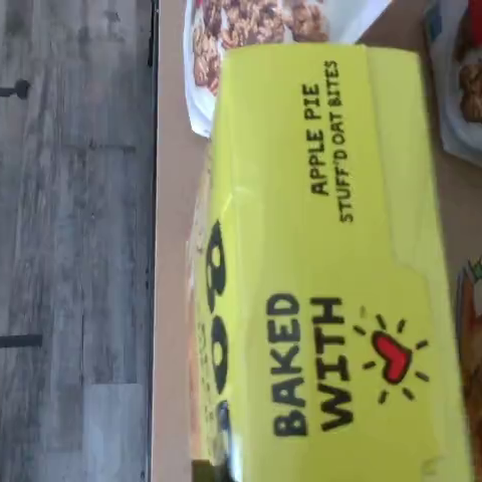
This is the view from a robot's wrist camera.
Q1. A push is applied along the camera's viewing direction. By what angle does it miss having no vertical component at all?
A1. 69°.

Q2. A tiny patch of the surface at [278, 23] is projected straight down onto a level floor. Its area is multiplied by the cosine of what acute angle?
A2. 80°.

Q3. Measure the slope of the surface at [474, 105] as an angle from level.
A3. 80°.

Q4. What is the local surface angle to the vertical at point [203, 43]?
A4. 12°.

